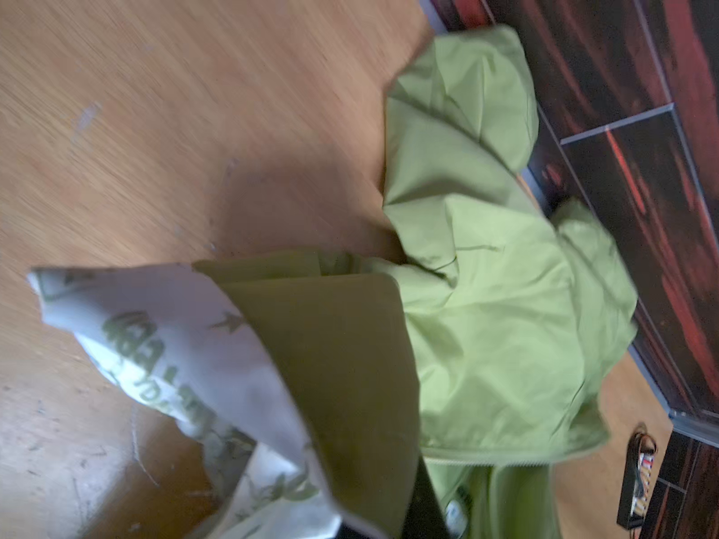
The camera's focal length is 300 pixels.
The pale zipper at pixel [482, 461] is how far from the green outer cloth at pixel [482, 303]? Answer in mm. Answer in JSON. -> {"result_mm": 158}
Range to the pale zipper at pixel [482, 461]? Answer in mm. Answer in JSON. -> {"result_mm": 310}
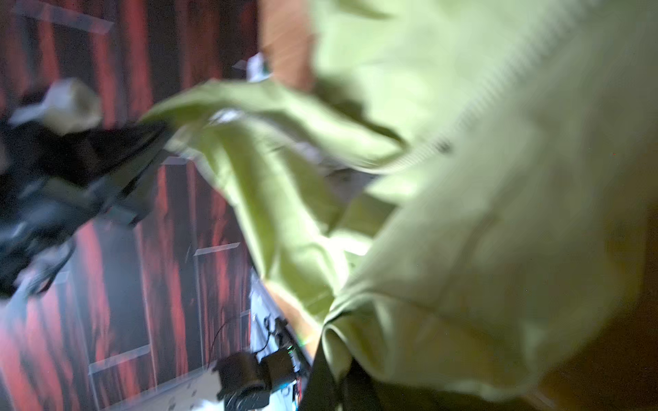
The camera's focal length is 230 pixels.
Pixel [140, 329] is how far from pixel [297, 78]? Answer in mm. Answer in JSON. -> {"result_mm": 689}
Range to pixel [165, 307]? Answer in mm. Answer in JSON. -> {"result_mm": 605}
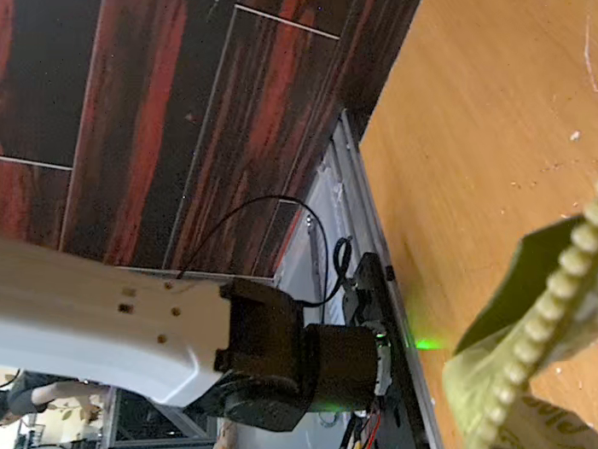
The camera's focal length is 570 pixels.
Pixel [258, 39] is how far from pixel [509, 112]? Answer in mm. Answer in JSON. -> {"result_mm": 348}
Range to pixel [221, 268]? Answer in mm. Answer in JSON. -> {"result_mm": 857}
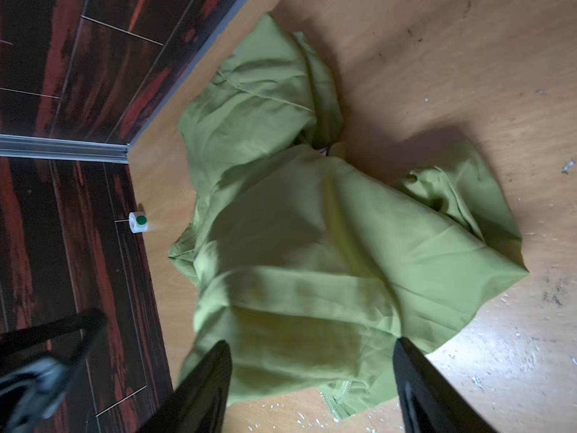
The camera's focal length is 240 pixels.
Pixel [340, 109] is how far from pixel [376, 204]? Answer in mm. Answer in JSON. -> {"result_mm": 128}
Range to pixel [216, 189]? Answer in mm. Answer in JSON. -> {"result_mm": 281}
